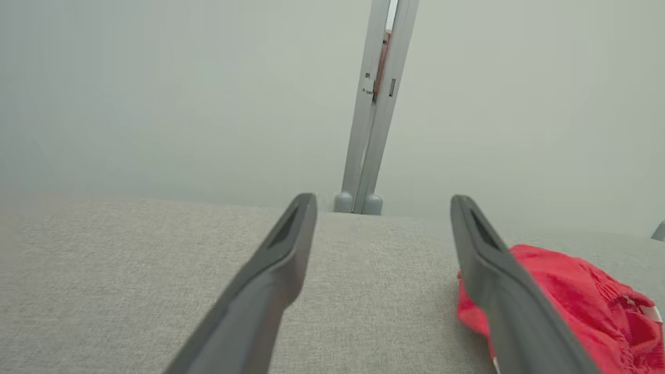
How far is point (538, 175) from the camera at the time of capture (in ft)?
2.54

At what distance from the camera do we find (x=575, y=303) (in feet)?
0.71

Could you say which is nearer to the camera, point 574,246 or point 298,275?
point 298,275

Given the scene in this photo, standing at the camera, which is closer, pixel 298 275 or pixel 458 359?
pixel 298 275

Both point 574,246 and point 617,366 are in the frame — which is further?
point 574,246

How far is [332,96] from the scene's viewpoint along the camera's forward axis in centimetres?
65.4

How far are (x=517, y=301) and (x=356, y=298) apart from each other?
241 mm

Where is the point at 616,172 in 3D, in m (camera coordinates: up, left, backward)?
(0.038, -0.752, -0.795)

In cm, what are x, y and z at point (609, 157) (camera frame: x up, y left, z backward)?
(7.7, -70.9, -77.0)

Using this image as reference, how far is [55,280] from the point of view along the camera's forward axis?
28.0 centimetres

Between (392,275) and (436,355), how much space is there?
0.09 meters

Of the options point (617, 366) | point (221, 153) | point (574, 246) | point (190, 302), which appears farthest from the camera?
point (221, 153)

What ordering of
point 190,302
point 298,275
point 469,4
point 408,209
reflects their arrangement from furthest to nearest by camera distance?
point 408,209 → point 469,4 → point 190,302 → point 298,275

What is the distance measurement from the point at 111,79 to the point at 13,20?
0.529 ft

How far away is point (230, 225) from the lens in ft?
1.24

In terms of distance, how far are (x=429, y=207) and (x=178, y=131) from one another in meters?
0.56

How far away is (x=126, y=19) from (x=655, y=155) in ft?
4.03

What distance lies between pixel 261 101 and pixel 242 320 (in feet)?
2.04

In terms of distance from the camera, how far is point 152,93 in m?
0.63

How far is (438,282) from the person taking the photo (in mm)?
324

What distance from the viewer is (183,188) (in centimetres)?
72.2

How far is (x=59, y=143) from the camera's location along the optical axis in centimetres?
66.1

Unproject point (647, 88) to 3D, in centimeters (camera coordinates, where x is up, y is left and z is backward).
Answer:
(23.3, -74.0, -68.9)
